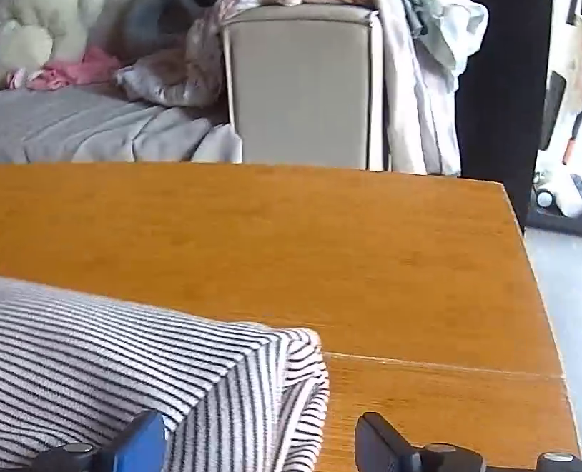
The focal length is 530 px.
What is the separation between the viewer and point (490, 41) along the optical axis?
1156 millimetres

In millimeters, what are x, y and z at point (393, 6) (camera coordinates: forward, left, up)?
(836, -176, 392)

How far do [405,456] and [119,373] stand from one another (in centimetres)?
9.4

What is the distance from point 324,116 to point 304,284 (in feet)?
1.828

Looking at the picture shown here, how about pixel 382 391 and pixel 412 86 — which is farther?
pixel 412 86

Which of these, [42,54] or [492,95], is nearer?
[492,95]

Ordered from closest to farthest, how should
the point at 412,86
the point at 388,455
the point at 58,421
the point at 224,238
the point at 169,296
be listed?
the point at 388,455 → the point at 58,421 → the point at 169,296 → the point at 224,238 → the point at 412,86

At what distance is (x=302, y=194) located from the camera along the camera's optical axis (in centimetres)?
45.5

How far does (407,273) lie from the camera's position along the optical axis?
1.122 ft

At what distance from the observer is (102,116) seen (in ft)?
3.365

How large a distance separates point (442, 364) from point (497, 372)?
0.098 feet

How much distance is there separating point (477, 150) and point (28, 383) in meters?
1.282

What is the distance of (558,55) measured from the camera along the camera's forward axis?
140.2cm

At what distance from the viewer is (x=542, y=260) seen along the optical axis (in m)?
1.411

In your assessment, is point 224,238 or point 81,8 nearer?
point 224,238

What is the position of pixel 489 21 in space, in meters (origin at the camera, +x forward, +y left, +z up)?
(1.133, -0.470, 0.516)

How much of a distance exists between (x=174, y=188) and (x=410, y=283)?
0.240 m

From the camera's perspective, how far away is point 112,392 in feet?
0.485

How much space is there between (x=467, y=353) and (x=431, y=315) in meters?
0.036

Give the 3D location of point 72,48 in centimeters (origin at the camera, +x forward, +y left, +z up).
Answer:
(138.9, 61.7, 56.0)

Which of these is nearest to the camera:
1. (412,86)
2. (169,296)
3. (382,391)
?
(382,391)

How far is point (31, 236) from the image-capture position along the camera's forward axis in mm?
404

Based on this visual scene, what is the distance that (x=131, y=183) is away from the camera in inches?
19.40
